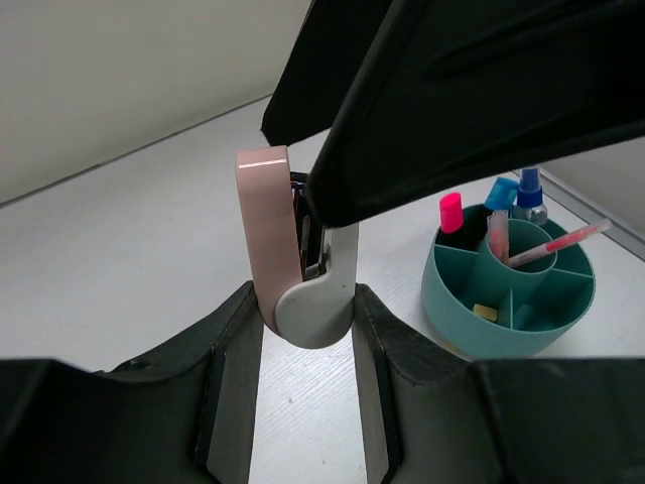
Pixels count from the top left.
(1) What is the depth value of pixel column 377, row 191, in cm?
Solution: 8.0 cm
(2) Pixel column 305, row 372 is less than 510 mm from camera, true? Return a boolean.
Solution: true
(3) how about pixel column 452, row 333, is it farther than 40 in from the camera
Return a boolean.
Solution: false
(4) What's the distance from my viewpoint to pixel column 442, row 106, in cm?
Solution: 7.4 cm
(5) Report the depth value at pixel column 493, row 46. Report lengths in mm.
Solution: 70 mm
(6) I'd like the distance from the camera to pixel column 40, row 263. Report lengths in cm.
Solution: 49.1 cm
